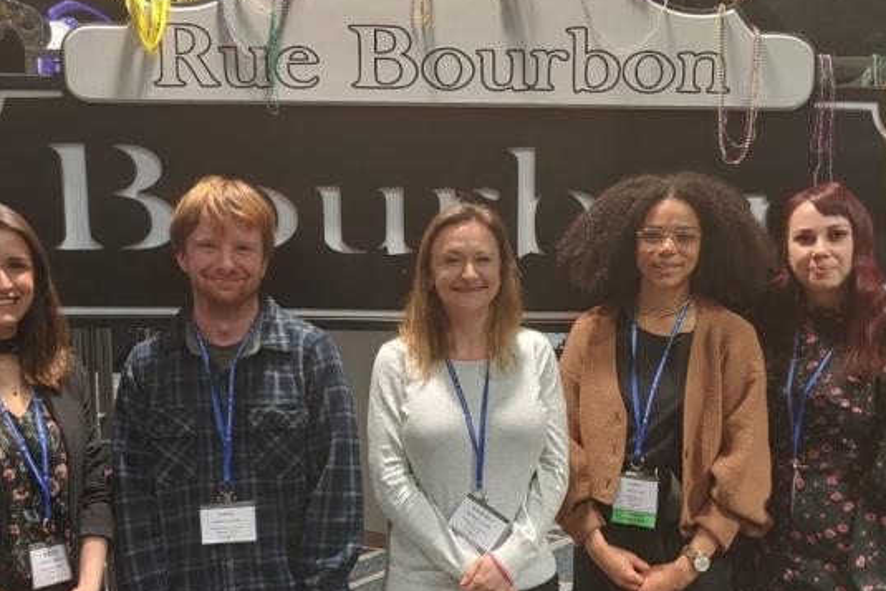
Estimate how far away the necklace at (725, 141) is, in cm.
215.2
